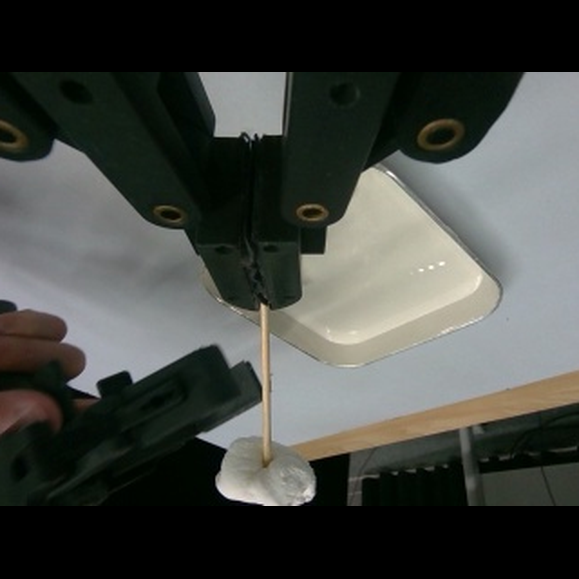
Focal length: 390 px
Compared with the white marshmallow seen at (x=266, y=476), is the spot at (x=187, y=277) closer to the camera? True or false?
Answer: false
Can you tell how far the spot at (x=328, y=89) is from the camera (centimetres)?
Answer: around 4.8 centimeters
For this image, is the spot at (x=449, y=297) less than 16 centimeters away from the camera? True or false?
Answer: false
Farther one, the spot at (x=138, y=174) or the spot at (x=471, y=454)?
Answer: the spot at (x=471, y=454)
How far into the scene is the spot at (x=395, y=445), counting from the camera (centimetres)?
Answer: around 211.9 centimeters
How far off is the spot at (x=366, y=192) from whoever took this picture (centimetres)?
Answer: around 21.2 centimeters
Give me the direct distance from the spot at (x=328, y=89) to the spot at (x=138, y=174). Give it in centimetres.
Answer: around 3.3 centimeters
